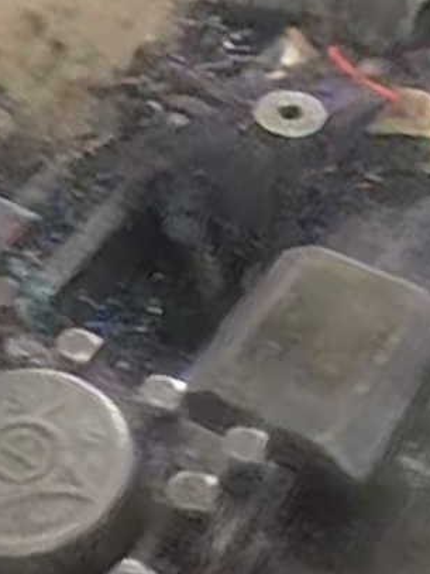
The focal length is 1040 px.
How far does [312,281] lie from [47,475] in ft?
0.849

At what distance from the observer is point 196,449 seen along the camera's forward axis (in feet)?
1.510

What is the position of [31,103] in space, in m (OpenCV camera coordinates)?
(-0.373, -0.373, 2.114)

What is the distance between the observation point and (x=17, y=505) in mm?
384

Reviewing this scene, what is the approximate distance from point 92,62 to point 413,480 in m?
1.760

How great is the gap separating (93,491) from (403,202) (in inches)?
19.64

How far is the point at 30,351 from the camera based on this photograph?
0.487 m

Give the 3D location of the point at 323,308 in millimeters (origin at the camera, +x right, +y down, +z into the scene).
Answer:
(62, 12, 599)

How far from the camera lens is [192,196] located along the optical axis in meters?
0.828

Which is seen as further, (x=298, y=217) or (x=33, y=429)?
(x=298, y=217)

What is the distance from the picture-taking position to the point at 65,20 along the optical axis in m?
2.515

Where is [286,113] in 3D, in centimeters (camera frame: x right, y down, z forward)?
(4.5, -10.8, 65.1)

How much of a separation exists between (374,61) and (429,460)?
1.121ft

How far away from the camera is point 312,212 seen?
81.3 centimetres

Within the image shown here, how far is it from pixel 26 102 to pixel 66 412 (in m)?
1.774

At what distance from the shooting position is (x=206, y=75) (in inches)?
32.95

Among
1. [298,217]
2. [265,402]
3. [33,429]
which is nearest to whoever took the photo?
[33,429]

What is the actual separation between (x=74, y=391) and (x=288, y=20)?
1.806 ft

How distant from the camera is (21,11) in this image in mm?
2413

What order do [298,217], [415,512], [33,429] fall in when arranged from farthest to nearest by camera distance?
[298,217] → [415,512] → [33,429]

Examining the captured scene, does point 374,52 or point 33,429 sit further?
point 374,52

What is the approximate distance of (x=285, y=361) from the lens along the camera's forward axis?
57.6 cm
